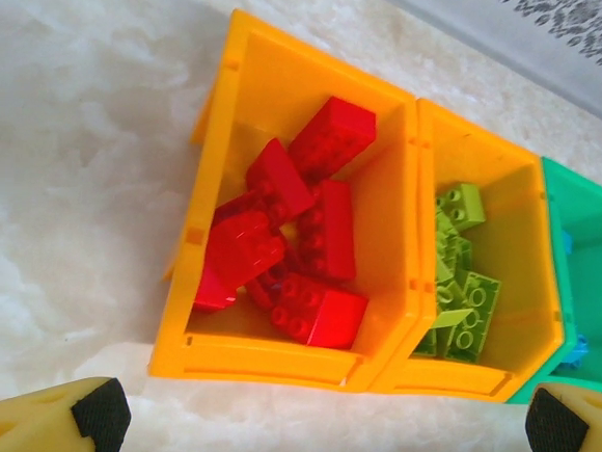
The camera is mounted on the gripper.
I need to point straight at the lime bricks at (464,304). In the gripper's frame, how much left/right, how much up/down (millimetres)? 93 millimetres right, 80 millimetres down.
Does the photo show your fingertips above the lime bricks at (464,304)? No.
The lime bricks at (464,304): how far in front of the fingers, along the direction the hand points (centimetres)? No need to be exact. 16 centimetres.
